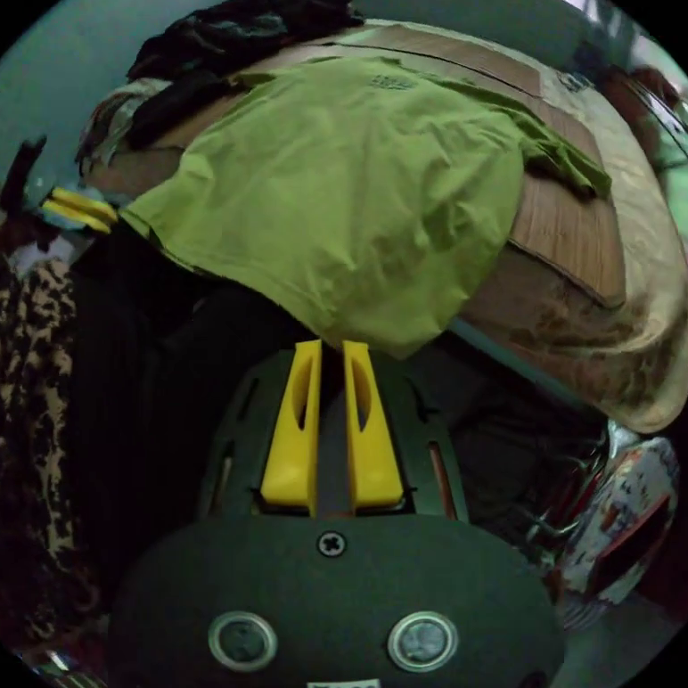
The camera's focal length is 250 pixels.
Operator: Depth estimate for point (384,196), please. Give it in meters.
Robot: Roughly 0.277 m from the viewpoint.
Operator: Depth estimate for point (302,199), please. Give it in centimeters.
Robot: 29.2 cm from the camera.
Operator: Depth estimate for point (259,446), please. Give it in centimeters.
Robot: 6.9 cm.
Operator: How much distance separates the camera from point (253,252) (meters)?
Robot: Depth: 0.277 m.
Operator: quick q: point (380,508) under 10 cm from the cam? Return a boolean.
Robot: True
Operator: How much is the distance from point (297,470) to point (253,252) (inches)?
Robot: 10.8 in or so.
